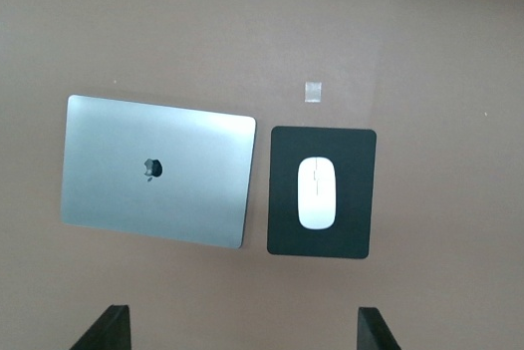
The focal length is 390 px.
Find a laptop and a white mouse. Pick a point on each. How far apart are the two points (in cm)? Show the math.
Laptop: at (158, 171), depth ≈ 61.7 cm
White mouse: at (316, 175), depth ≈ 60.9 cm
Gap in the image plane ≈ 25.0 cm
Depth gap = 61.7 − 60.9 = 0.8 cm
Distance = √(gap in the image plane² + depth gap²) = √(25.0² + 0.8²) = 25.0 cm
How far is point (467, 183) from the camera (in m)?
0.597
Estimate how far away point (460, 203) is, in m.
0.601
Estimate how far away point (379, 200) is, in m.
0.608
